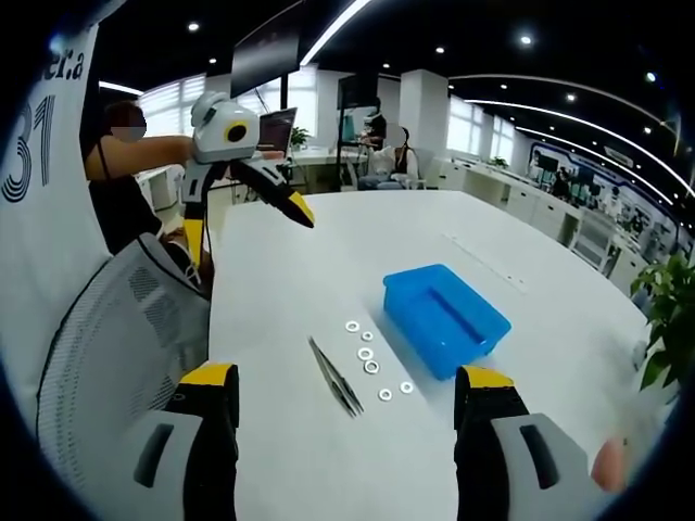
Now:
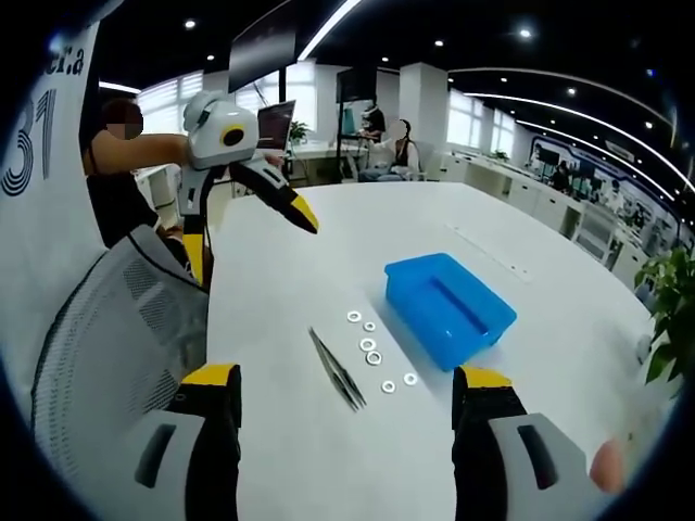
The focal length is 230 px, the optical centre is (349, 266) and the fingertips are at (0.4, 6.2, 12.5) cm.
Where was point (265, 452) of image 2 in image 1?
[264, 455]
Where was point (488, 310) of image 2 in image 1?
[483, 321]
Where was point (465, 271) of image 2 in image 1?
[461, 283]
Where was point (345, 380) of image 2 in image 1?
[344, 388]
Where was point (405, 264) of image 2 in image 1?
[403, 275]
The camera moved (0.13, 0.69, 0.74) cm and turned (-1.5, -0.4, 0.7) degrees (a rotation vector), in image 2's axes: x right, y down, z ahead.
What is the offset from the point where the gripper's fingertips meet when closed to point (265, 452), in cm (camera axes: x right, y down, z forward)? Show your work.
Same point in image 1: (264, 455)
Lens distortion: too large to triangulate
Estimated depth: about 15.1 cm
Right of the camera: about -7.8 cm
Down from the camera: about 17.3 cm
Offset = (right, down, depth) - fingertips = (-7.8, 17.3, 15.1) - (0.4, 6.2, 12.5) = (-8.2, 11.1, 2.6) cm
Between the fingers? no
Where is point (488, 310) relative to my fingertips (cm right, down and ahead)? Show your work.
Same point in image 1: (483, 321)
Lens distortion: too large to triangulate
Estimated depth: about 28.3 cm
Right of the camera: about 19.9 cm
Down from the camera: about 6.5 cm
Offset = (right, down, depth) - fingertips = (19.9, 6.5, 28.3) - (0.4, 6.2, 12.5) = (19.5, 0.3, 15.8) cm
Between the fingers? no
